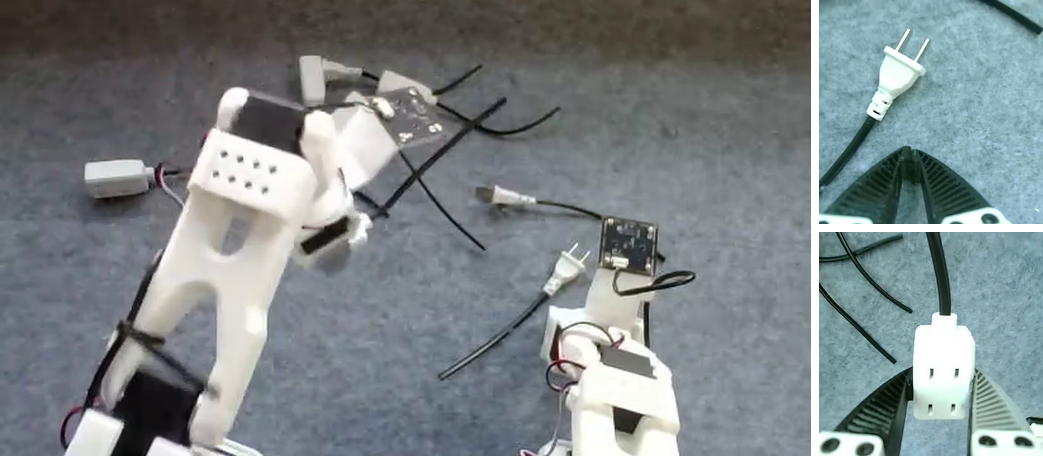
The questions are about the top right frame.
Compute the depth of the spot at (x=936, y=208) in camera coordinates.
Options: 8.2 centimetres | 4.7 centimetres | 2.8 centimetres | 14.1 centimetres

8.2 centimetres

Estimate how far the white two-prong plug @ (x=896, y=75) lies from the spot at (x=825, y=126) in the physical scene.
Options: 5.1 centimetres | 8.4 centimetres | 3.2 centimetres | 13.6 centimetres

5.1 centimetres

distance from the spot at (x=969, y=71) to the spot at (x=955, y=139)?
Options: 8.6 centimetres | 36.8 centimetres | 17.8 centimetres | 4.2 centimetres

4.2 centimetres

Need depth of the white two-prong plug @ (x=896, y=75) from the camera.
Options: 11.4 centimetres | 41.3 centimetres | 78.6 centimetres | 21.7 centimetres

11.4 centimetres

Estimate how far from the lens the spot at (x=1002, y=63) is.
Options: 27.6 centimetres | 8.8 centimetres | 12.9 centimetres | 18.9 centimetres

12.9 centimetres

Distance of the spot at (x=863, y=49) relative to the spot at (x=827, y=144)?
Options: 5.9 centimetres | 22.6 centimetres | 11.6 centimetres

5.9 centimetres

